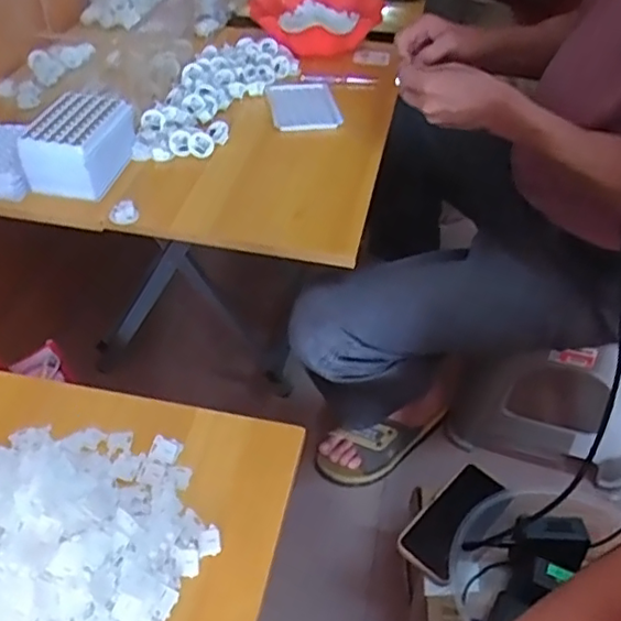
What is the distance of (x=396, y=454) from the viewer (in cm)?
107.3

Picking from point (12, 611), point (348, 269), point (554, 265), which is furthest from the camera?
point (554, 265)

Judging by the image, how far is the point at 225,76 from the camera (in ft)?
3.224

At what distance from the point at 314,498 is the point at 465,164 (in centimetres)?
56.6

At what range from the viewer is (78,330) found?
1.183 meters

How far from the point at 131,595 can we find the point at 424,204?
0.860m

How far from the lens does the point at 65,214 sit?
0.802 metres

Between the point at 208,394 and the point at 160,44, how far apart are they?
629mm

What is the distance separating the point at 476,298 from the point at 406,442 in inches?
14.00

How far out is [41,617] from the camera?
414 mm

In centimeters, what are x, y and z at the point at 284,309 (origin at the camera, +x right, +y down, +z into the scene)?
(-4.2, -0.1, 106.1)

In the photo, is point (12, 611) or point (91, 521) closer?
point (12, 611)

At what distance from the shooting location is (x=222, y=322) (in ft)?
3.658

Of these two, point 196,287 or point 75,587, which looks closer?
point 75,587

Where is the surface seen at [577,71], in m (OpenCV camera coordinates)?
(0.334, -0.300, 0.816)

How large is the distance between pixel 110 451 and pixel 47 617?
0.140 m

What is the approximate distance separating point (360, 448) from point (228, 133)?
0.544 meters

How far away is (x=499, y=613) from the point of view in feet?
2.380

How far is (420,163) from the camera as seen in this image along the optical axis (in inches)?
39.41

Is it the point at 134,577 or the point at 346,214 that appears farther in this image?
the point at 346,214

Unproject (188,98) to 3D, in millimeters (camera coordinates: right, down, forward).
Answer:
(-172, -300, 923)

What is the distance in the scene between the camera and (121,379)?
127.4 cm

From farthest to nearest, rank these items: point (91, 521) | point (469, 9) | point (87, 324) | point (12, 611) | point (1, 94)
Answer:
point (469, 9) → point (87, 324) → point (1, 94) → point (91, 521) → point (12, 611)
